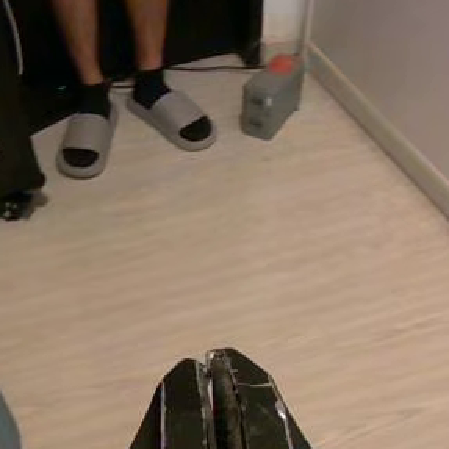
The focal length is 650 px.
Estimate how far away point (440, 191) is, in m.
1.240
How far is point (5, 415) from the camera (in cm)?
90.9
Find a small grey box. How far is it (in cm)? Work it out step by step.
Pixel: (272, 94)
Edges: (267, 139), (276, 56)
Size in pixels = √((276 - 267)² + (139 - 56)²) = 83 px
Physical size ≈ 18.1 cm
Depth = focal length × physical size / size in pixels = 650 × 18.1 / 83 = 141.7 cm
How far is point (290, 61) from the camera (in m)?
1.437
